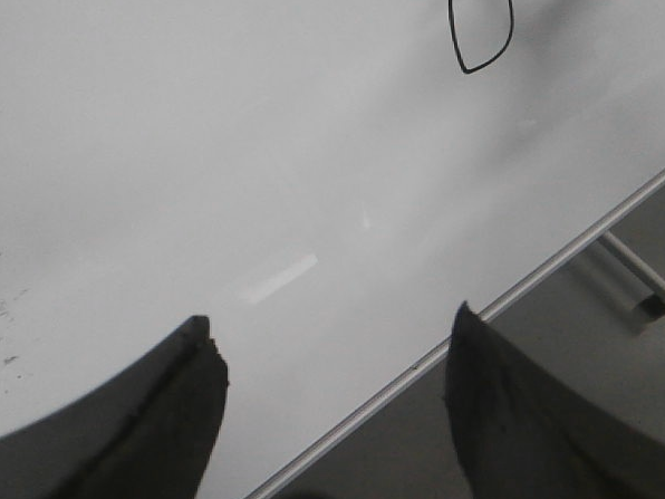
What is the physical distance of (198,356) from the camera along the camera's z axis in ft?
0.34

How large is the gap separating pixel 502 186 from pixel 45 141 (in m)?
0.33

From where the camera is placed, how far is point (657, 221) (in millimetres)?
1288

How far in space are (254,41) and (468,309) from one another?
0.789 feet

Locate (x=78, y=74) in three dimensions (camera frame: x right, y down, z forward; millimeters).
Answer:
(-126, -87, 272)

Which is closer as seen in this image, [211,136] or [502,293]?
[211,136]

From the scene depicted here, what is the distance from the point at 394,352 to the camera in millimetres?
464

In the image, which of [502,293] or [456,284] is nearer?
[456,284]

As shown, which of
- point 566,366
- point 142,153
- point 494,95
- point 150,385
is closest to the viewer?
point 150,385

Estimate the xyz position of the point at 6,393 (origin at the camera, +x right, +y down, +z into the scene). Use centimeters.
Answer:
(-18.5, 8.1, 31.7)

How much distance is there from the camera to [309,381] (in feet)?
1.41

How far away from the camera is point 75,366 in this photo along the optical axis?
1.087ft

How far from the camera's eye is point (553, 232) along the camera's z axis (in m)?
0.51

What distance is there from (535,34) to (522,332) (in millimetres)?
898

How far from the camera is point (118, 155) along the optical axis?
297 mm

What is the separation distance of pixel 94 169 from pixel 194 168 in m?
0.05

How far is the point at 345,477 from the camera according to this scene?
3.557 ft

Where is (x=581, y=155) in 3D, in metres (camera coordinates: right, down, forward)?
(0.221, -0.083, 0.484)

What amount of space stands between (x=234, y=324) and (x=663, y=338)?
44.08 inches

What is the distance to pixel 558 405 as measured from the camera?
8.1 cm

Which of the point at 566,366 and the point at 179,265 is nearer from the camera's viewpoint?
the point at 179,265

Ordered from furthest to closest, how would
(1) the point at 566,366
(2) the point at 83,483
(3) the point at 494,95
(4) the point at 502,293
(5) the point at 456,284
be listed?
1. (1) the point at 566,366
2. (4) the point at 502,293
3. (5) the point at 456,284
4. (3) the point at 494,95
5. (2) the point at 83,483

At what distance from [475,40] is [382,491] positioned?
919 mm
